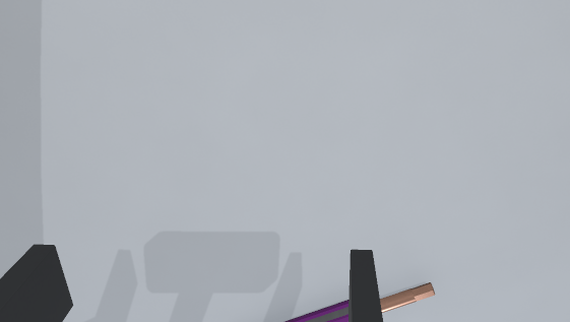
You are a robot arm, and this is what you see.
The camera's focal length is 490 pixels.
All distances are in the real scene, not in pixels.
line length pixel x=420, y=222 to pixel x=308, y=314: 3.0 inches
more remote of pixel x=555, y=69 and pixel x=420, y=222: Pixel x=420, y=222
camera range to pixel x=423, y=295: 9.2 inches
